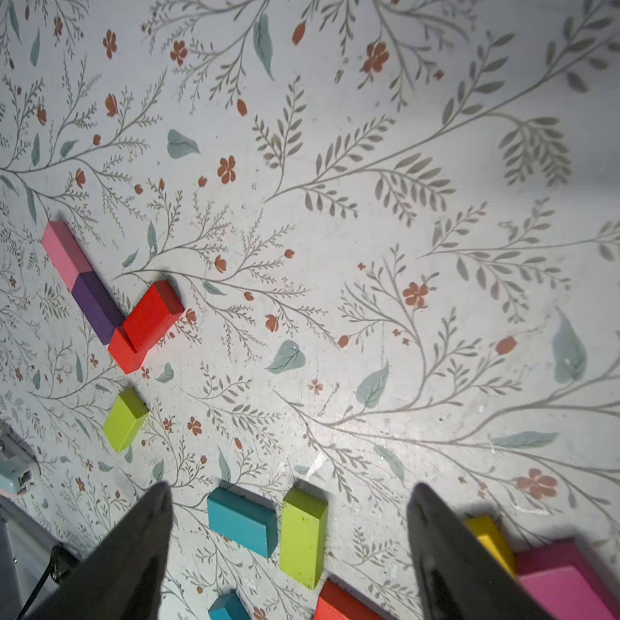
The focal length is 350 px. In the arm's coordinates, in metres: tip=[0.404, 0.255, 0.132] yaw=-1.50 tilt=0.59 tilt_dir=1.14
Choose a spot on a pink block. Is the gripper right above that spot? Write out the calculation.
Pink block: pixel (558, 575)
Where the gripper would land: (403, 362)
Gap right in the picture ≈ 0.080 m
Gap up in the picture ≈ -0.081 m
Picture right, in the arm's axes = (cos(yaw), sin(yaw)) = (cos(-1.50), sin(-1.50)) = (0.071, -0.997)
Picture up, in the arm's axes = (-sin(yaw), cos(yaw)) = (0.997, 0.071)
Move = gap right × picture right + gap up × picture up = 0.080 × (0.071, -0.997) + (-0.081) × (0.997, 0.071) = (-0.075, -0.086) m
New position = tip + move = (0.404, 0.255) + (-0.075, -0.086) = (0.329, 0.169) m
Distance to move = √((-0.075)² + (-0.086)²) = 0.114 m
Lined up (within 0.02 m)? 0.114 ≥ 0.02, so no
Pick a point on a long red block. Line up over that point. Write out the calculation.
Long red block: pixel (158, 308)
Where the gripper would land: (403, 362)
Gap right in the picture ≈ -0.186 m
Gap up in the picture ≈ 0.011 m
Picture right, in the arm's axes = (cos(yaw), sin(yaw)) = (cos(-1.50), sin(-1.50)) = (0.071, -0.997)
Picture up, in the arm's axes = (-sin(yaw), cos(yaw)) = (0.997, 0.071)
Move = gap right × picture right + gap up × picture up = -0.186 × (0.071, -0.997) + 0.011 × (0.997, 0.071) = (-0.002, 0.186) m
New position = tip + move = (0.404, 0.255) + (-0.002, 0.186) = (0.402, 0.441) m
Distance to move = √((-0.002)² + 0.186²) = 0.186 m
Already lined up (within 0.02 m)? 0.186 ≥ 0.02, so no
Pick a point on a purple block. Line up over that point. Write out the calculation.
Purple block: pixel (93, 298)
Where the gripper would land: (403, 362)
Gap right in the picture ≈ -0.275 m
Gap up in the picture ≈ 0.010 m
Picture right, in the arm's axes = (cos(yaw), sin(yaw)) = (cos(-1.50), sin(-1.50)) = (0.071, -0.997)
Picture up, in the arm's axes = (-sin(yaw), cos(yaw)) = (0.997, 0.071)
Move = gap right × picture right + gap up × picture up = -0.275 × (0.071, -0.997) + 0.010 × (0.997, 0.071) = (-0.010, 0.275) m
New position = tip + move = (0.404, 0.255) + (-0.010, 0.275) = (0.394, 0.530) m
Distance to move = √((-0.010)² + 0.275²) = 0.275 m
Already lined up (within 0.02 m)? 0.275 ≥ 0.02, so no
